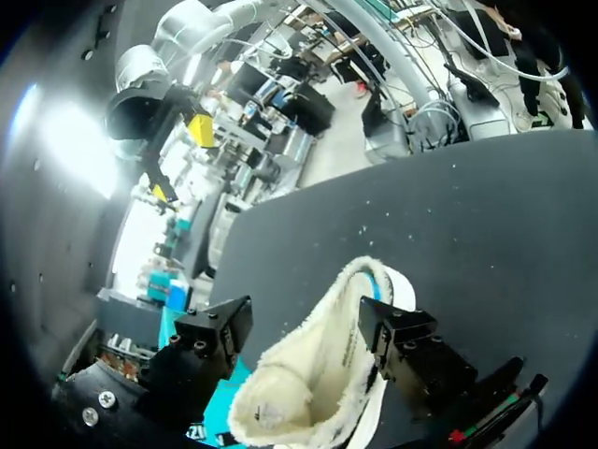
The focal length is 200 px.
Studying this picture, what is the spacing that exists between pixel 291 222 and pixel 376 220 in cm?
18.7

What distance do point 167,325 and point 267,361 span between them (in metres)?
0.401

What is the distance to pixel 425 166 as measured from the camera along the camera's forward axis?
0.201m

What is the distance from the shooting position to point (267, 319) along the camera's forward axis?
32.0 centimetres

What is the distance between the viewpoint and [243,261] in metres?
0.484

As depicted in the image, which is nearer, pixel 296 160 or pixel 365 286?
pixel 365 286

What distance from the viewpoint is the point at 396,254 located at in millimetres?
196

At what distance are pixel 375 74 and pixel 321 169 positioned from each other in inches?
48.73

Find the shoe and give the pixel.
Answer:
(318, 373)

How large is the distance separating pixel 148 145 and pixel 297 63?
15.456ft

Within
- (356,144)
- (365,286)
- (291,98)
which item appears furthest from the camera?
(291,98)

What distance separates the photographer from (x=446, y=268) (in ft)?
0.490

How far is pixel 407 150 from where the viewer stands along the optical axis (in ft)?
2.738

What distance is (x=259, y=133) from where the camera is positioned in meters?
2.107

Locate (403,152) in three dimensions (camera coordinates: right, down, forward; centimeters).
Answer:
(47.8, -39.6, 85.3)

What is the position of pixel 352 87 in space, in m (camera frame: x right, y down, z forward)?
(0.590, -1.903, 2.048)

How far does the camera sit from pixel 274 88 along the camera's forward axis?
1803mm

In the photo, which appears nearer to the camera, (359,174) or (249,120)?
(359,174)
